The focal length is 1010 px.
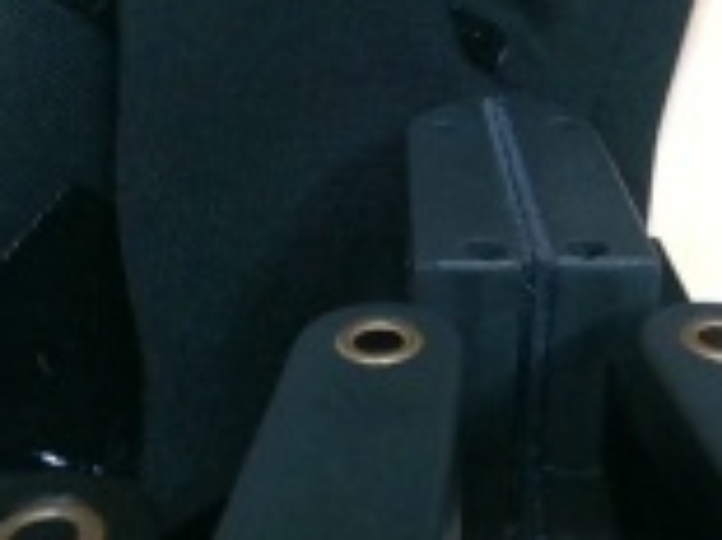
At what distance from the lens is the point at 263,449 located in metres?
0.066

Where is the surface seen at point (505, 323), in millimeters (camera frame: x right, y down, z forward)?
(12, 4, 84)

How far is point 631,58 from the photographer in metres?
0.110

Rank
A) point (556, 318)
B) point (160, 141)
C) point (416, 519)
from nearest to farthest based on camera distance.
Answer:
point (416, 519)
point (556, 318)
point (160, 141)

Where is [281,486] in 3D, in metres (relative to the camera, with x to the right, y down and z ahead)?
(-0.005, 0.013, 0.063)

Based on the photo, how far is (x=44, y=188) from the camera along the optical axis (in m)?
0.100

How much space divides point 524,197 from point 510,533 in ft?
0.096

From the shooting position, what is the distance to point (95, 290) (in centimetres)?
9.9

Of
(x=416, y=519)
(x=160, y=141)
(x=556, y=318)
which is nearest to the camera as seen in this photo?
(x=416, y=519)

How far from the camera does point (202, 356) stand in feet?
0.321

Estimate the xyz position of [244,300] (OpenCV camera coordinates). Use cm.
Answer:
(-1.1, 0.3, 10.0)

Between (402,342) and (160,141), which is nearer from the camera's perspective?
(402,342)

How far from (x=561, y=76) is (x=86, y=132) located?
5.1 cm

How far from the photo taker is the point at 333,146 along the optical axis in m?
0.105

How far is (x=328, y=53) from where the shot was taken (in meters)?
0.109

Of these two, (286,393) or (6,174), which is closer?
(286,393)

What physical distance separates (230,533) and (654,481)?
3.3cm

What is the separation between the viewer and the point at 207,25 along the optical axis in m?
0.109

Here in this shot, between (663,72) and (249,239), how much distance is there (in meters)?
0.050

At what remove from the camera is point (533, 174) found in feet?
0.308

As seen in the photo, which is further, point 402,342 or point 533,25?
point 533,25

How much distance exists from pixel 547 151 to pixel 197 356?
0.039 meters
